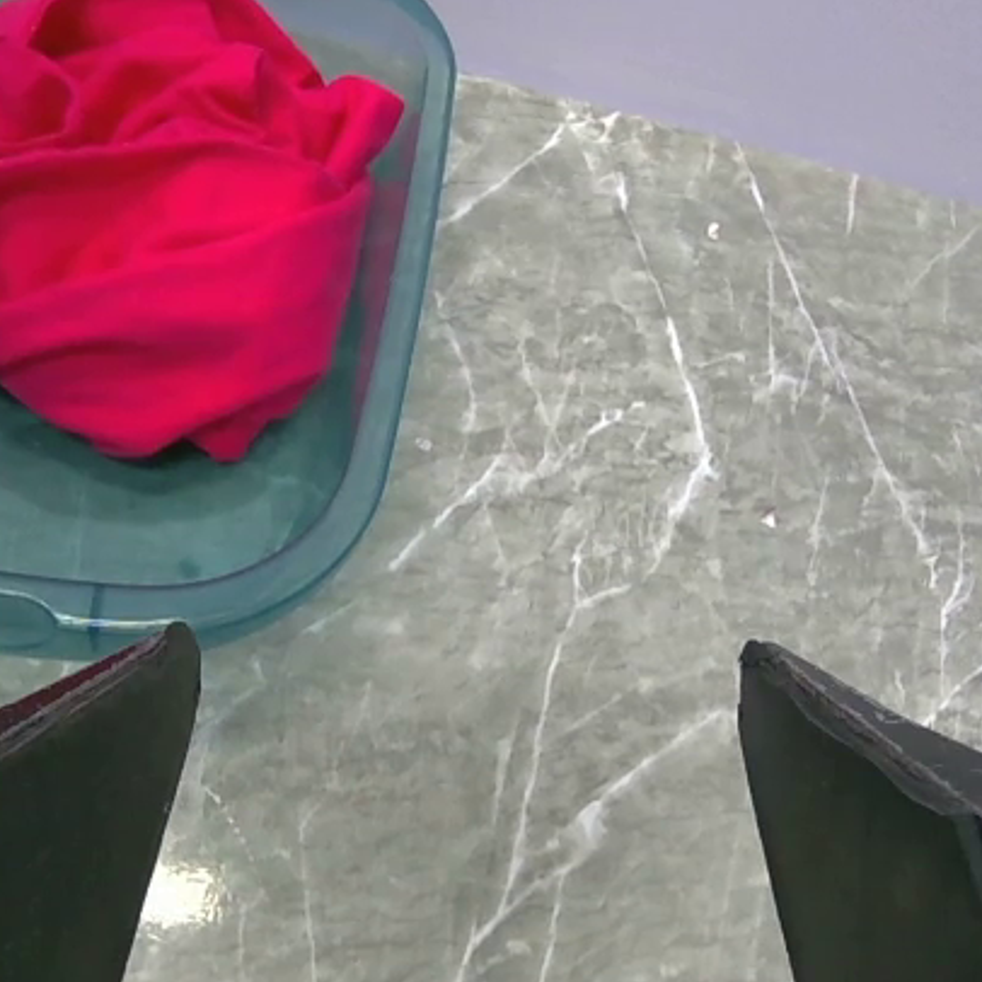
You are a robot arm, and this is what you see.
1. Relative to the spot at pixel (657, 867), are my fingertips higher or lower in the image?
higher
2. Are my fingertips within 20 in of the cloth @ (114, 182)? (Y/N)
Y
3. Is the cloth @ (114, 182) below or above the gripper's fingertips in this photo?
above
